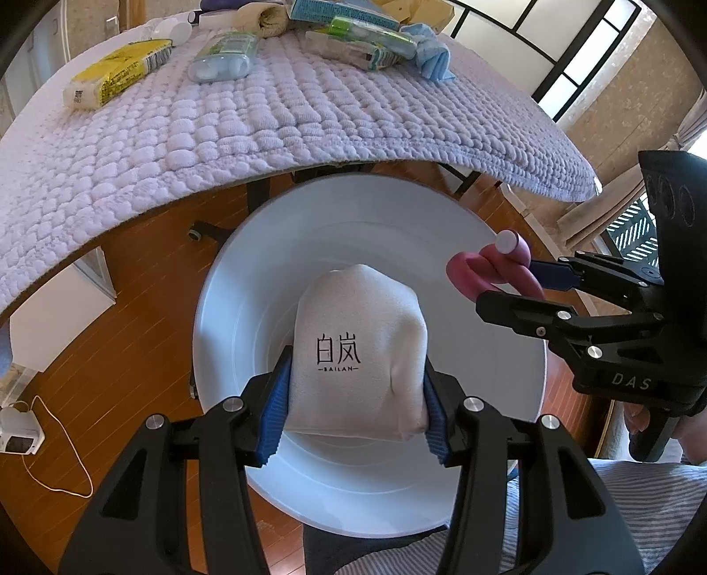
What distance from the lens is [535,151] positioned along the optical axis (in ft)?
0.549

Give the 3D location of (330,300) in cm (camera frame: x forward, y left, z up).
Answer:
(10.6, 0.8, -0.5)

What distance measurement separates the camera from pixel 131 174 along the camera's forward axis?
0.227 ft

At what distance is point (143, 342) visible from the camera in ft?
2.191

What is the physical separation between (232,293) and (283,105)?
117 mm

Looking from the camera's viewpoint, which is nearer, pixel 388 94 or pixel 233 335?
pixel 388 94

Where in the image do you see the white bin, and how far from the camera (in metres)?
(230, 283), 0.163 metres

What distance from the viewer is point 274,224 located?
17.9cm

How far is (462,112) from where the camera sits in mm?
150

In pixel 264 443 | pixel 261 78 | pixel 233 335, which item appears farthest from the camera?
pixel 233 335

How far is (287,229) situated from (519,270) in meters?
0.151

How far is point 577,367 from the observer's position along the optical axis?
8.0 cm

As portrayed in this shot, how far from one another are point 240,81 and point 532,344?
0.284 m

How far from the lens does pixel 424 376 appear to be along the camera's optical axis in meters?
0.092

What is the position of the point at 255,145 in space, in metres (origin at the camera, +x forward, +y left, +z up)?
(0.088, 0.036, 0.054)

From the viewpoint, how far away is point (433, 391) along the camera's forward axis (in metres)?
0.085

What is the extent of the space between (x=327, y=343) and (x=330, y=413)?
0.085 feet

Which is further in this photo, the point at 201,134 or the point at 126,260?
the point at 126,260

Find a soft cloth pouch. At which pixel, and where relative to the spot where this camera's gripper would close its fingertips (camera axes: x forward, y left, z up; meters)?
(360, 354), offset (-0.037, -0.003, 0.011)
